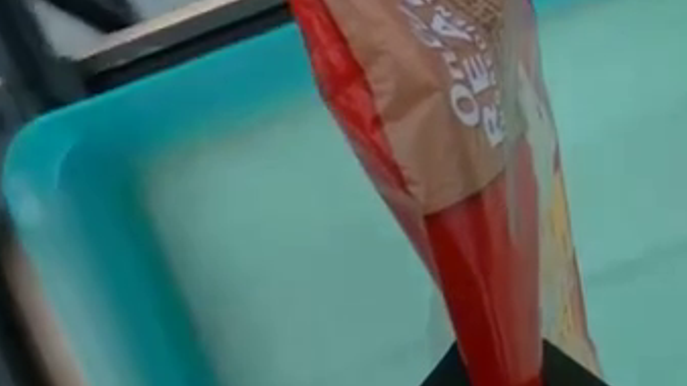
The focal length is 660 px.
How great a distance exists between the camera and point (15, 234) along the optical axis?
25.5 cm

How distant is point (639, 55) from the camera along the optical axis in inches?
9.06

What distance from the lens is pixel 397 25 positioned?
0.081 metres

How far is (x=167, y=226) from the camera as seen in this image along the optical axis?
25.3 cm

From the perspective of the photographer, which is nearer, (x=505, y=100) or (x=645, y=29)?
(x=505, y=100)

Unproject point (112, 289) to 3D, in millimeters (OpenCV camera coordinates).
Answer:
(-81, 35, 247)

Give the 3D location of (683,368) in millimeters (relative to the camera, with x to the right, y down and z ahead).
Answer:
(127, 65, 226)

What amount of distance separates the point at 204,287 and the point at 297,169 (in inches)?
2.19

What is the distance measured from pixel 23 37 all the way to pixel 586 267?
20.5 centimetres

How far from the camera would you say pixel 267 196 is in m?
0.247

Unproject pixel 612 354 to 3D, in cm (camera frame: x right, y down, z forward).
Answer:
(10.0, 6.0, 23.0)

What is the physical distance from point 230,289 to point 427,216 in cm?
18.3

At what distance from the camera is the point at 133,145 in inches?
9.87

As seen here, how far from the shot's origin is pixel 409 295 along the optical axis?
0.787ft

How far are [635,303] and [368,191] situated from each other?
107 millimetres

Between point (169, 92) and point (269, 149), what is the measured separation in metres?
0.038

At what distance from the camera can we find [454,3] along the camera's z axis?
0.281ft

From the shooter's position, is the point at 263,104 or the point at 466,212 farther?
the point at 263,104

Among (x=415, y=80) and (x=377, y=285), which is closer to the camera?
(x=415, y=80)

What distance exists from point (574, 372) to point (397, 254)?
0.523ft

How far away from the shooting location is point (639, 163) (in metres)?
0.230
